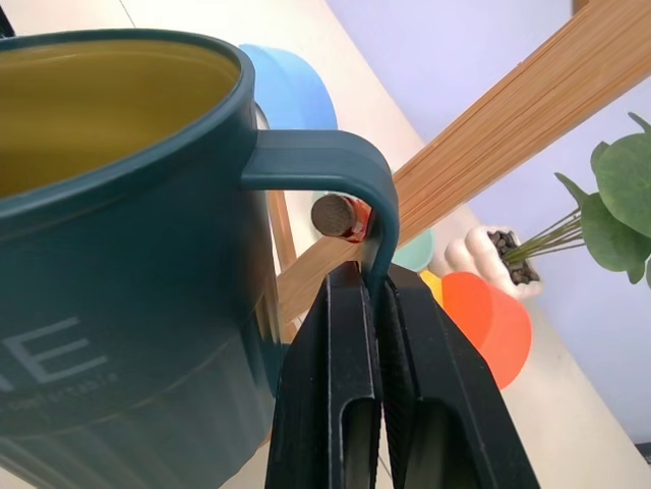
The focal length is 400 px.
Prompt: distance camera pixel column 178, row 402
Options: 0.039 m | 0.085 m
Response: 0.085 m

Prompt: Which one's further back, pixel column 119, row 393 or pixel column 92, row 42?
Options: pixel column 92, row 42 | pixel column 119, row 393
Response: pixel column 92, row 42

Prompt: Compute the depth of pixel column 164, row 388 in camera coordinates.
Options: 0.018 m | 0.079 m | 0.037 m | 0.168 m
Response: 0.079 m

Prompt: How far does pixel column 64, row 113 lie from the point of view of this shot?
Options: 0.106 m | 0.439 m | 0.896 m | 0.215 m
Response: 0.106 m

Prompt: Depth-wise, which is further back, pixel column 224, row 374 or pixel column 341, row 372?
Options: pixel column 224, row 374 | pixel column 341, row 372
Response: pixel column 224, row 374

